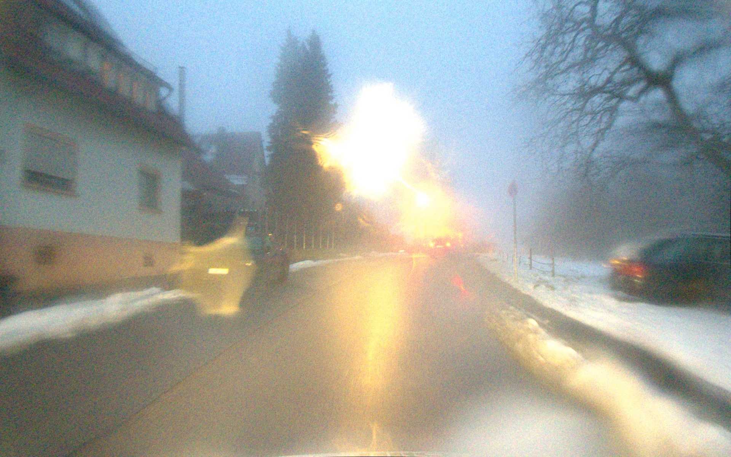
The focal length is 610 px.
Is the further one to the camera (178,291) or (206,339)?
(178,291)

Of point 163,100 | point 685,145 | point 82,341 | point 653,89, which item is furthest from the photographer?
point 163,100

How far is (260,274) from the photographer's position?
1638 centimetres

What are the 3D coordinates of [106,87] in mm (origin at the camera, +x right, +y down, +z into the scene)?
(-7466, -3704, 17339)

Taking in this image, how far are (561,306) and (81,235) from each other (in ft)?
39.1

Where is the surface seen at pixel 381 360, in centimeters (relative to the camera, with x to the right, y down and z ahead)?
(11, 150, 716)

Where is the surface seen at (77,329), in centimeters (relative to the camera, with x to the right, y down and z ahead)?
(-439, 148, 918)

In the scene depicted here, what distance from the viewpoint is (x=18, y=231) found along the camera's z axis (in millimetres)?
13548

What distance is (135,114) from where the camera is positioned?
706 inches

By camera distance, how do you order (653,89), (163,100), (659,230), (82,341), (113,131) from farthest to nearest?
(163,100)
(113,131)
(653,89)
(659,230)
(82,341)

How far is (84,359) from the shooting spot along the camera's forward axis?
7238 millimetres

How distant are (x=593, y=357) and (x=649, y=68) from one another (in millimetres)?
7946

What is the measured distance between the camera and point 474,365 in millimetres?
6918

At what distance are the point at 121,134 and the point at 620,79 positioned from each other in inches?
531

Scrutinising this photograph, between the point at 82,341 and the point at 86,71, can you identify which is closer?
the point at 82,341

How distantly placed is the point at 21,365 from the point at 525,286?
37.3ft

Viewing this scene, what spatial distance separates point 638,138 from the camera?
55.6 ft

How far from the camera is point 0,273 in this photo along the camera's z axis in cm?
1293

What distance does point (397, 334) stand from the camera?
29.6 ft

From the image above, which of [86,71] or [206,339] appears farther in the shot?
[86,71]

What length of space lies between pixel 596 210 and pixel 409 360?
863 cm

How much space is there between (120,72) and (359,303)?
1039cm

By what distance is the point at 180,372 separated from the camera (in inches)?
259
